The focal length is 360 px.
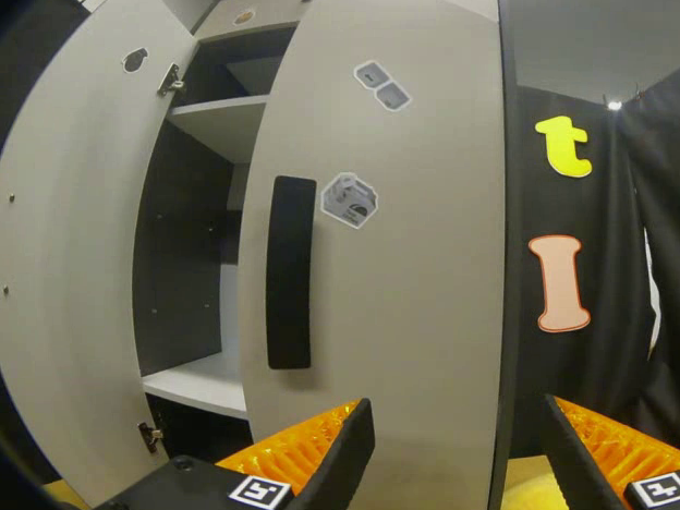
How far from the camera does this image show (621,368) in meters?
0.71

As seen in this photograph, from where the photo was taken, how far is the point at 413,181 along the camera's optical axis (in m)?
0.30

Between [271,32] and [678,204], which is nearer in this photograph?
[271,32]

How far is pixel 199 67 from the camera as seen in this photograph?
470 millimetres

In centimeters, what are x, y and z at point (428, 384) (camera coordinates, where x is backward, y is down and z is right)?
(-29.5, 13.6, 7.5)

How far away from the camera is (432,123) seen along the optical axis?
0.999 ft

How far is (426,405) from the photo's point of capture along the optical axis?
0.29 m

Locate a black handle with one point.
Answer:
(290, 275)

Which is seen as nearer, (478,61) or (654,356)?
(478,61)

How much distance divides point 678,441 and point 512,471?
0.48m

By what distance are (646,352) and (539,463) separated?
0.51m

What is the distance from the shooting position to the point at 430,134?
0.998 ft

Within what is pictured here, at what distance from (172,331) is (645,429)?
3.981 ft

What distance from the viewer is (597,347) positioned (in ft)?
2.46

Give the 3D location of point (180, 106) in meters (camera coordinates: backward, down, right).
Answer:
(-0.453, -0.246, -0.268)

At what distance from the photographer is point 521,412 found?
2.492 feet

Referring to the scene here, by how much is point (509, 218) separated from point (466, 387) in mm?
196

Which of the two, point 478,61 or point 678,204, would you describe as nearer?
point 478,61
